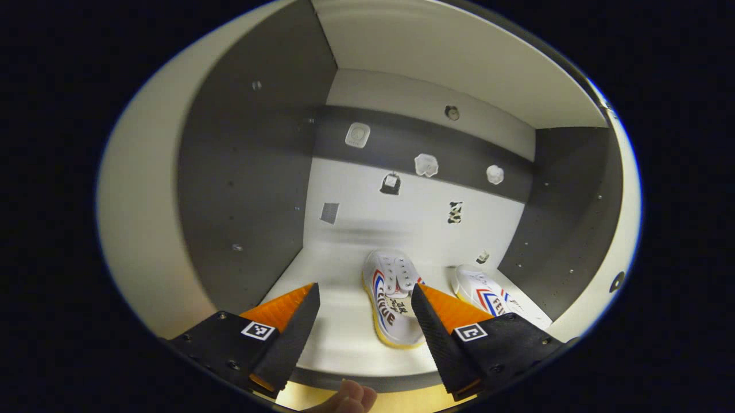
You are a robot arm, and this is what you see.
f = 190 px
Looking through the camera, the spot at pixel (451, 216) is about 13.4 in away.
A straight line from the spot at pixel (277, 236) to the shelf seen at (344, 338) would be 6.9 in long.
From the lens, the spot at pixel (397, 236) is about 14.0 in away.
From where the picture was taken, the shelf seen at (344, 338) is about 6.4 in away.
